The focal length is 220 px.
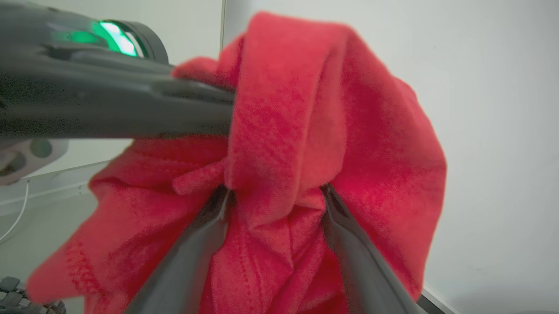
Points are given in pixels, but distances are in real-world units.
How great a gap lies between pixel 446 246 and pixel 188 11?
0.895m

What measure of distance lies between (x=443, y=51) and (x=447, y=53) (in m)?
0.010

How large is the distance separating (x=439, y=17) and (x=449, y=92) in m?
0.154

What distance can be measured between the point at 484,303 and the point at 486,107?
449mm

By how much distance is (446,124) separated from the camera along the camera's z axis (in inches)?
17.83

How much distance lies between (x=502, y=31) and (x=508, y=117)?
155 mm

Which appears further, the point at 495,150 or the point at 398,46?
the point at 398,46

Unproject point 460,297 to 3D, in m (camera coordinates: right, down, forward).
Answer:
(0.459, 0.310, 0.506)

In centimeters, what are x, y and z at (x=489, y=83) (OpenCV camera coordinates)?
(40.4, -17.3, 38.2)

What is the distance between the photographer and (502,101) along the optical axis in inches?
14.63

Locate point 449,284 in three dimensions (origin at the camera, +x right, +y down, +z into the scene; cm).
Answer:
(44.0, 28.6, 52.3)

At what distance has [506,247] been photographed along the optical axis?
0.414 m

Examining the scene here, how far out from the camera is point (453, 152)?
45.5cm

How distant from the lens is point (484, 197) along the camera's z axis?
42.8 centimetres

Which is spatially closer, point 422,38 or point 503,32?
point 503,32

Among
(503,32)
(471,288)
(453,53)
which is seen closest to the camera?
(503,32)

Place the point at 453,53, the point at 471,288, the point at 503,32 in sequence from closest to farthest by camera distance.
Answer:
the point at 503,32 < the point at 453,53 < the point at 471,288

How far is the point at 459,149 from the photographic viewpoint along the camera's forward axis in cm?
44.6

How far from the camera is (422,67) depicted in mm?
463

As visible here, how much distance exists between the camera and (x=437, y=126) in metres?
0.469

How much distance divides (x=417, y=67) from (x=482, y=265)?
475 millimetres

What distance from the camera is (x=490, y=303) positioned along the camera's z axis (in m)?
0.457

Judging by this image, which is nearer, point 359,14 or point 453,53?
point 453,53
